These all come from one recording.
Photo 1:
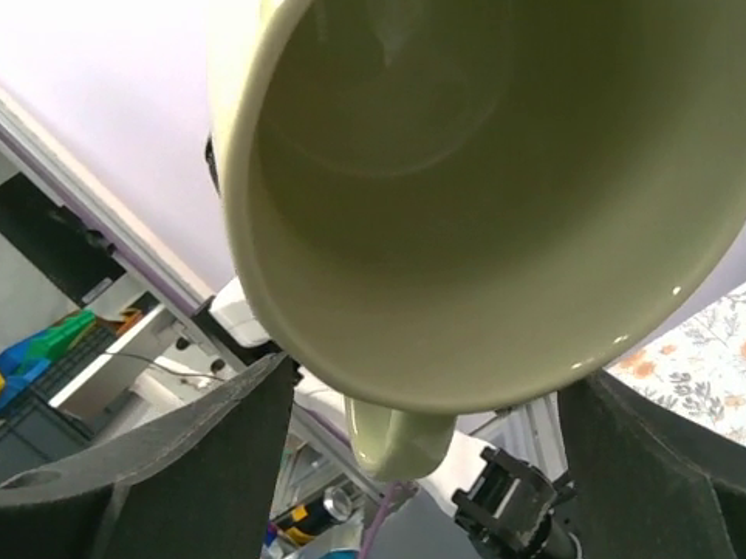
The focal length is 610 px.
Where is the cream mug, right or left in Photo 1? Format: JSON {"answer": "right"}
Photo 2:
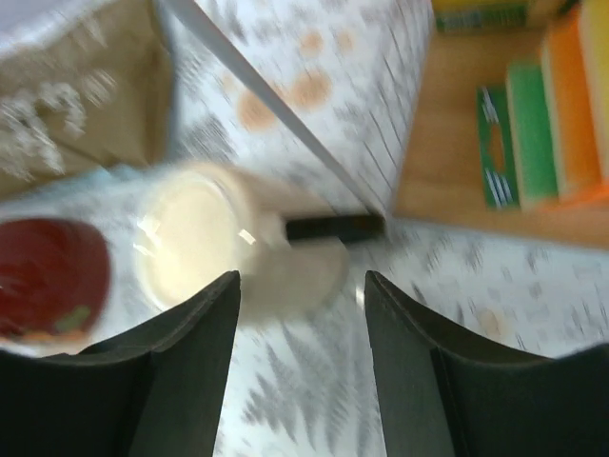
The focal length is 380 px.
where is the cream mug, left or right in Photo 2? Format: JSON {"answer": "left"}
